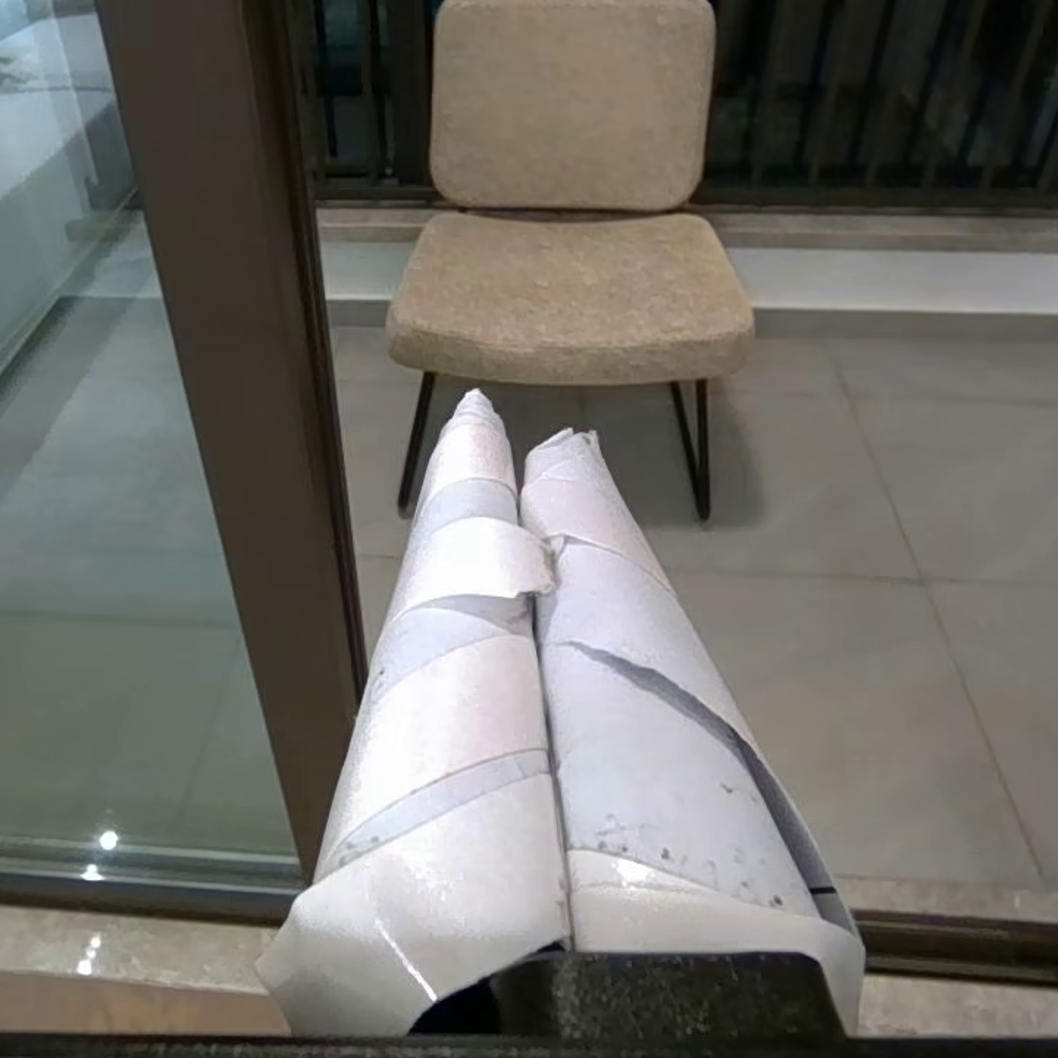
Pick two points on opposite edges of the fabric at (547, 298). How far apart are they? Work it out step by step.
Actual span ≈ 63.6 cm
Endpoints: (396, 298), (748, 300)
Span in the image = √((748 - 396)² + (300 - 298)²) = 352 px
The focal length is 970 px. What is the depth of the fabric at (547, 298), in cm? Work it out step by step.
Depth = focal length × actual span / span in the image = 970 × 63.6 / 352 = 175.3 cm
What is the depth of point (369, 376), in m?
2.32
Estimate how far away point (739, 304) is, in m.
1.69
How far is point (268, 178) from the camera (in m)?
0.58
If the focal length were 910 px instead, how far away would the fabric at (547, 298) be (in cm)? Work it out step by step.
Depth = focal length × actual span / span in the image = 910 × 63.6 / 352 = 164.4 cm
